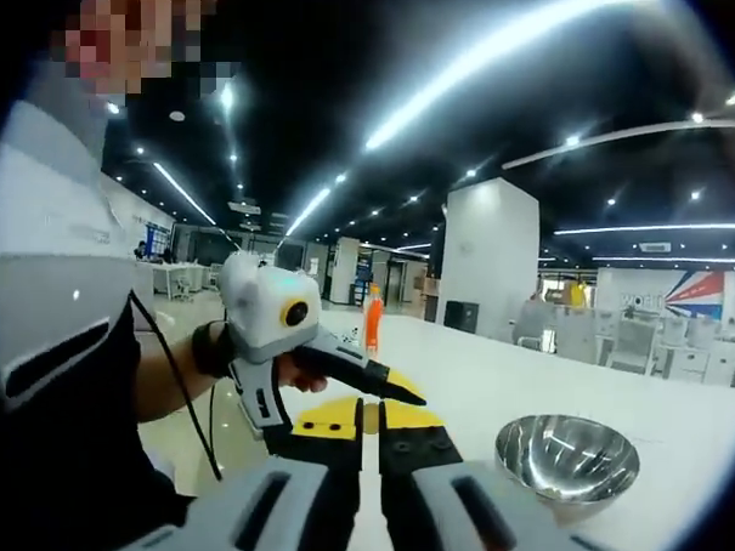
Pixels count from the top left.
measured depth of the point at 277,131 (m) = 2.87
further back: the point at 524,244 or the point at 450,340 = point at 524,244
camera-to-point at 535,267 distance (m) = 3.17
